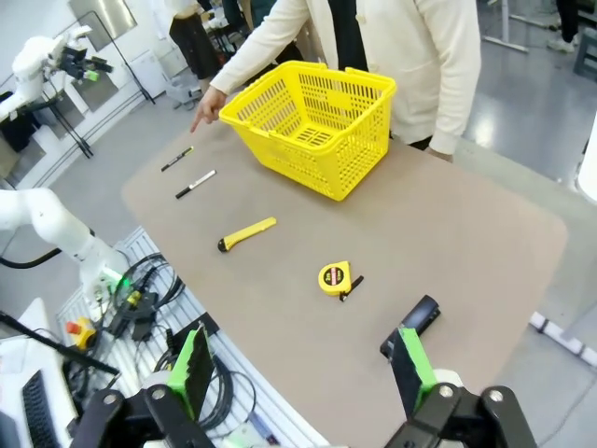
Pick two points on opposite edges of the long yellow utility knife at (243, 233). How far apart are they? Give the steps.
Actual size: about 14.1 cm
Endpoints: (218, 248), (273, 217)
Apparent size = sqrt((273 - 218)^2 + (248 - 217)^2) = 63 px
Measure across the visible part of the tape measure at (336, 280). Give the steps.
Actual size: about 6.1 cm
Endpoints: (326, 292), (349, 268)
Apparent size = sqrt((349 - 326)^2 + (292 - 268)^2) = 33 px
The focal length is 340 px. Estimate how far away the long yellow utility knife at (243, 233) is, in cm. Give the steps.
Depth = focal length * actual size / apparent size = 340 * 14.1 / 63 = 76.1 cm
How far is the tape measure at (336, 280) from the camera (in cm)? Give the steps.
Depth = focal length * actual size / apparent size = 340 * 6.1 / 33 = 62.8 cm
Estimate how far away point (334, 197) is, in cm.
71.8
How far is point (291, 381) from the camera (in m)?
0.541
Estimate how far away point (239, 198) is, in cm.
84.6
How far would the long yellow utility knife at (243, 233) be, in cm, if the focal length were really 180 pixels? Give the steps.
Depth = focal length * actual size / apparent size = 180 * 14.1 / 63 = 40.3 cm
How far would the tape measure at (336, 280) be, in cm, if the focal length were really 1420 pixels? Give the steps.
Depth = focal length * actual size / apparent size = 1420 * 6.1 / 33 = 262.5 cm
